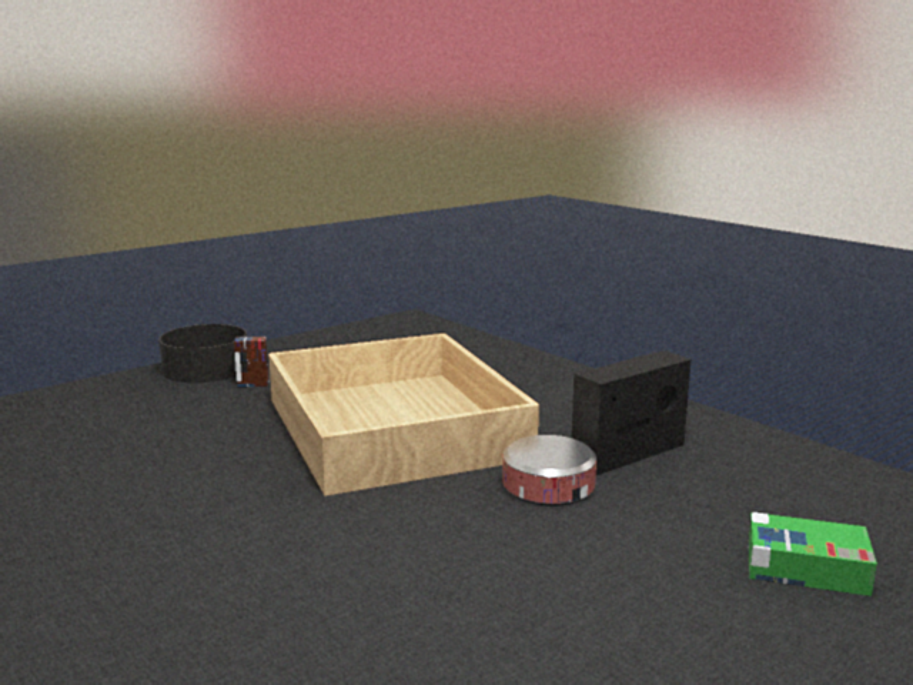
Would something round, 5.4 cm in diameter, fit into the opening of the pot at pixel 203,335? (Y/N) Y.
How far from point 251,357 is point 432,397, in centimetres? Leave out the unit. 22.6
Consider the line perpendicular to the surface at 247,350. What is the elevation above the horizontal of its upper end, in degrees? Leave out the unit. 0
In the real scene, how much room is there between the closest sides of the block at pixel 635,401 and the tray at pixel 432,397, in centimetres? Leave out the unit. 3.3
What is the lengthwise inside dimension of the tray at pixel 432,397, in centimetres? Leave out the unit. 24.5
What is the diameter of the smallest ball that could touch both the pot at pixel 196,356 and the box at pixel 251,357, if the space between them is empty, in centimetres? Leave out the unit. 2.3
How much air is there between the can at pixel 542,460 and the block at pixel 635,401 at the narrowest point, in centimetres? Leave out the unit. 0.7
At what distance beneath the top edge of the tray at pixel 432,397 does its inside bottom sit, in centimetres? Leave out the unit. 5.1
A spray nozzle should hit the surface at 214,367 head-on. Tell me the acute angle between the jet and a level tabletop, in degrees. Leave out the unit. 0
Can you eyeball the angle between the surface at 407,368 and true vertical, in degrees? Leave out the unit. 0
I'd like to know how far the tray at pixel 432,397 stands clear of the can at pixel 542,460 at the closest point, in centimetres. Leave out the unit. 1.5
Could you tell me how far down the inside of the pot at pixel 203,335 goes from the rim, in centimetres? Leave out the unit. 3.7
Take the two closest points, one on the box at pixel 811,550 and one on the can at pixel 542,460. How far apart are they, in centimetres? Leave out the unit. 14.2
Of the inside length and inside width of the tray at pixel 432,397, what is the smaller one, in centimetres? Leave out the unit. 20.2
